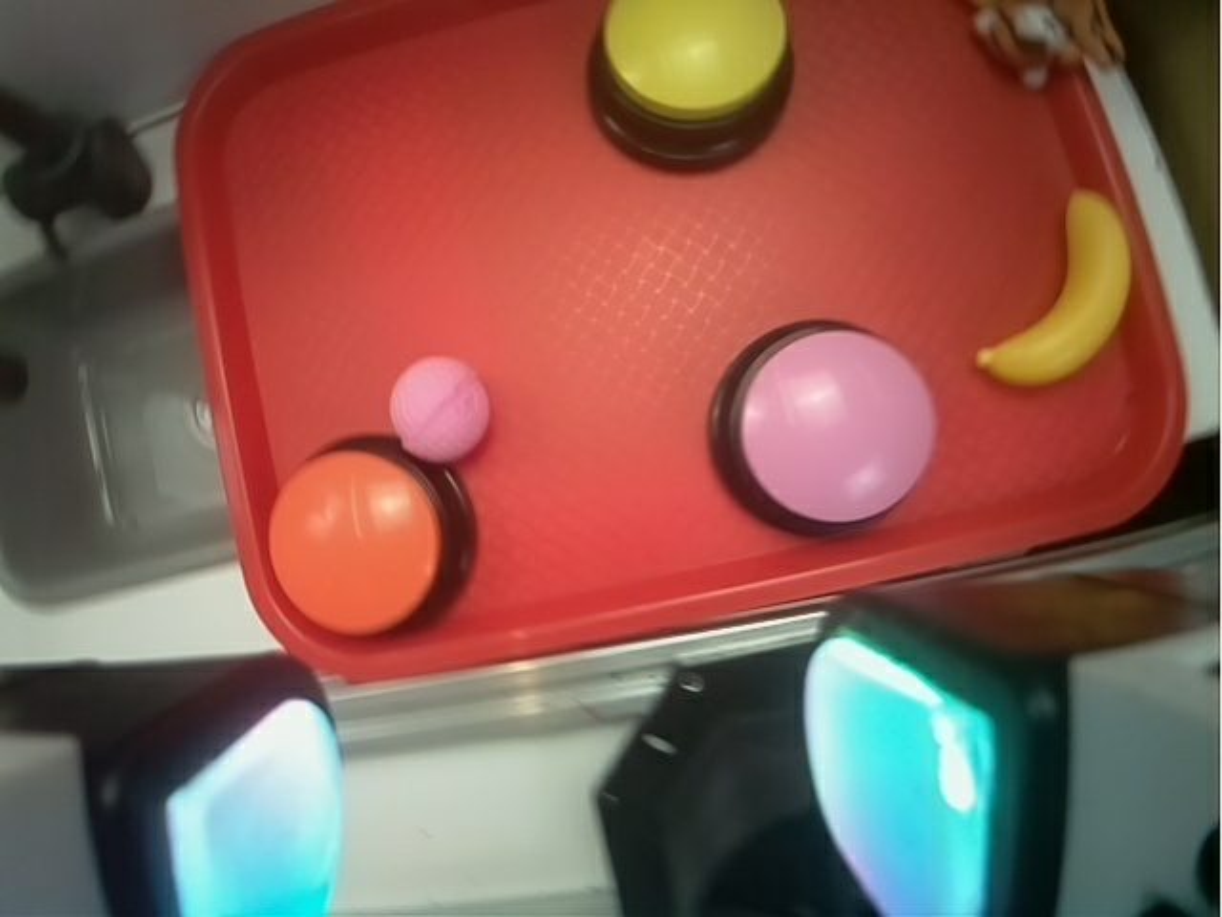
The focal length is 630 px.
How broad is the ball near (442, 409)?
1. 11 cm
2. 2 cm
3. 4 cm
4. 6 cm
3
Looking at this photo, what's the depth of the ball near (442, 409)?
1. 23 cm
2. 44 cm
1
